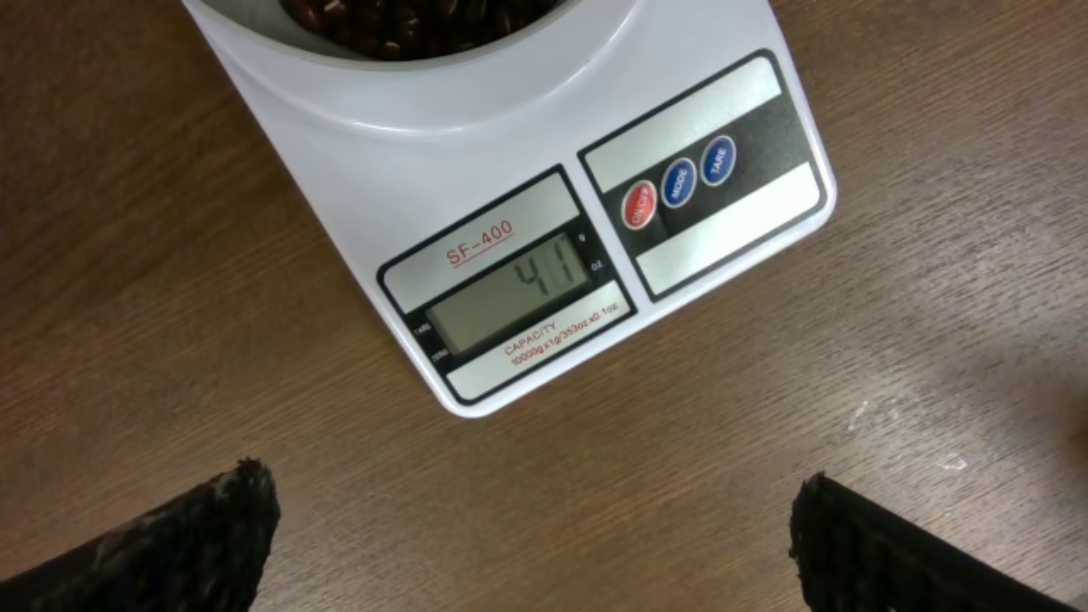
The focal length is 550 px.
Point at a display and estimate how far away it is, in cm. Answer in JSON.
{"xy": [541, 274], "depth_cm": 18.0}
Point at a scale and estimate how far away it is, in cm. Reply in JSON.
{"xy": [556, 175], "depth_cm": 17.2}
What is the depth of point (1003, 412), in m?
0.217
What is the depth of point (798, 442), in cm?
21.5
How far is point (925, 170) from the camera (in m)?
0.200
